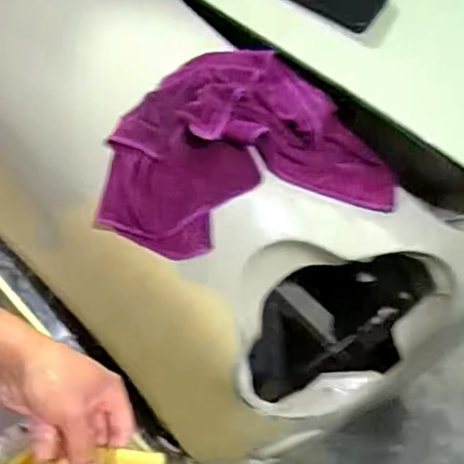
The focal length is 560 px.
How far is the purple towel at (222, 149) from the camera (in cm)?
56.7
